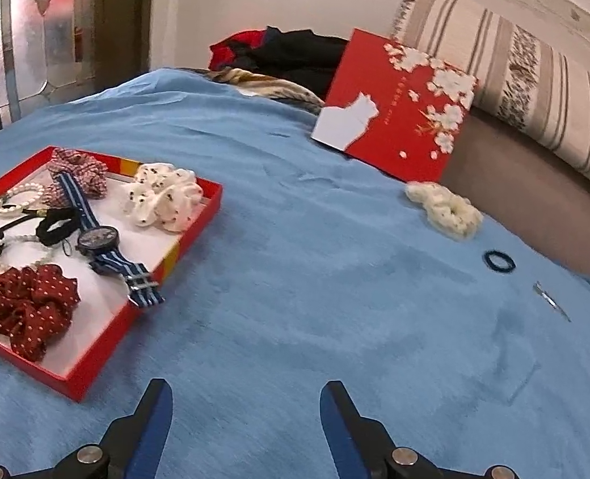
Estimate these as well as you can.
Pixel (255, 254) is at a depth of 34 centimeters.
Pixel (204, 30) is at a depth of 106 centimeters.
Pixel (497, 406) is at a depth of 25 centimeters.
Pixel (37, 443) is at a depth of 15 centimeters.
Pixel (190, 424) is at a depth of 19 centimeters.
Pixel (501, 132) is at a depth of 57 centimeters.
Pixel (417, 302) is at a depth of 34 centimeters.
The 3D distance between pixel (501, 132) and pixel (497, 406) comes to 53 centimeters.
